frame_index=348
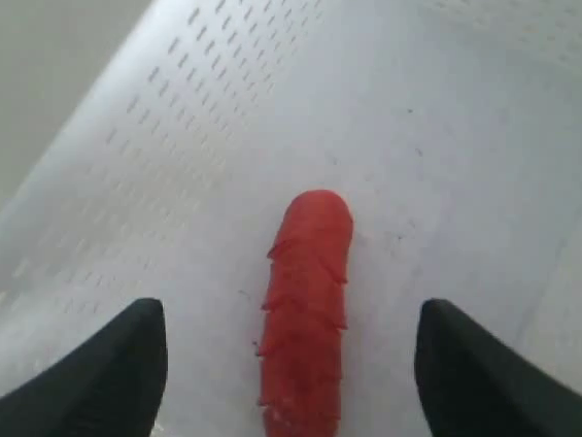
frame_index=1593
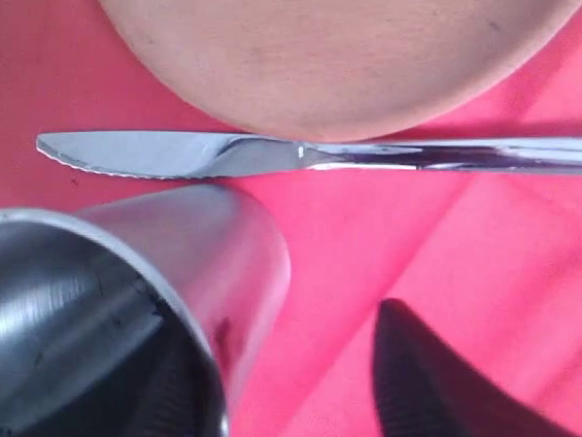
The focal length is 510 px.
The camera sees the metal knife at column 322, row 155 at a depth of 0.158 m.
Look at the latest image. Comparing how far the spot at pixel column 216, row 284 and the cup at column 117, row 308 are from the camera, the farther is the cup at column 117, row 308.
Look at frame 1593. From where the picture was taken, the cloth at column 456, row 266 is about 0.157 m away.
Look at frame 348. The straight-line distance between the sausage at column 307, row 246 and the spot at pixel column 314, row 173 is 0.038 m.
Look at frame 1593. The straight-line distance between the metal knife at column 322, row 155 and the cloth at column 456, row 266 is 0.053 m.
